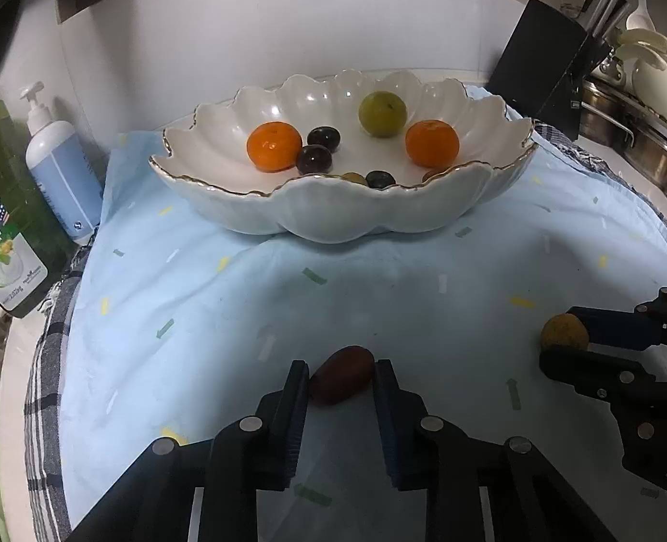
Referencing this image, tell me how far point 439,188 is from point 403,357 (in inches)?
2.97

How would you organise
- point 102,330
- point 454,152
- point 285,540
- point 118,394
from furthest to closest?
point 454,152, point 102,330, point 118,394, point 285,540

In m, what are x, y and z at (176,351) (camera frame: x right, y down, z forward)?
(-0.082, 0.040, 0.134)

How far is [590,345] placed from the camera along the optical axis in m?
0.108

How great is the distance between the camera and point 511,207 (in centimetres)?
19.6

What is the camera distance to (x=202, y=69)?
0.244m

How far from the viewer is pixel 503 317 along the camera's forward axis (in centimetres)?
13.5

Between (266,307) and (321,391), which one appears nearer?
(321,391)

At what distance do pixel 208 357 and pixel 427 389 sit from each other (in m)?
0.104

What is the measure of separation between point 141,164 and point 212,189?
0.709 feet

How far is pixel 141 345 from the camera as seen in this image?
0.137 metres

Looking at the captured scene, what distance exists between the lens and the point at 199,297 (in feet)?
0.516

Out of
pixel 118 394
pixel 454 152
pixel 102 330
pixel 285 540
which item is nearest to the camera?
pixel 285 540

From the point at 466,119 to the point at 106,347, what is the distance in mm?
336

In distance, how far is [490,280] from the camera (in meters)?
0.152

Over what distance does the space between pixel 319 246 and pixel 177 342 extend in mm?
99

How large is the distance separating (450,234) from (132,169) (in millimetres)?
303

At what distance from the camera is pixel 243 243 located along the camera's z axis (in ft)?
0.615

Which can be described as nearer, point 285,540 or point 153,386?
point 285,540

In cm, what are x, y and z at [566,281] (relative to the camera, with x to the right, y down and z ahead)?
(14.8, 0.3, 14.5)

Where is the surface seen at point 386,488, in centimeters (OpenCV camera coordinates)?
(2.0, 8.2, 8.8)

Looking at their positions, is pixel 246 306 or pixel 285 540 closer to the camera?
pixel 285 540

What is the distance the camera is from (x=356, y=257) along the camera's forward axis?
0.560ft
